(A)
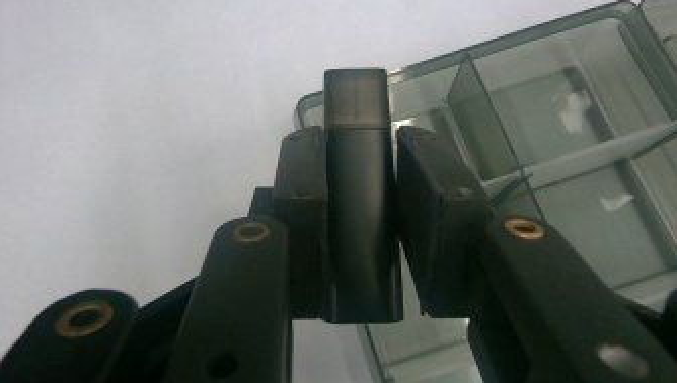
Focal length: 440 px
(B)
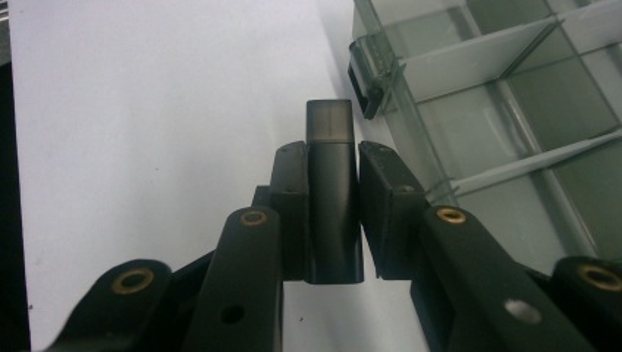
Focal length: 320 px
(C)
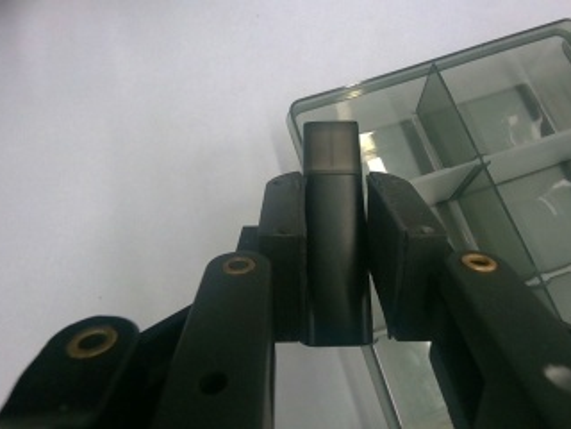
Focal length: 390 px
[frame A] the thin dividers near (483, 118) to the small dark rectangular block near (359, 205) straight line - 3.3 in
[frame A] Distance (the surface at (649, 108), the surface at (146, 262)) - 8.7 in
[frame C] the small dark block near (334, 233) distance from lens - 3.9 in
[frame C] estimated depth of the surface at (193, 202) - 7.8 in
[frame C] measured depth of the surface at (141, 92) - 8.8 in
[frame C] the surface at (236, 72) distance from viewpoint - 8.6 in
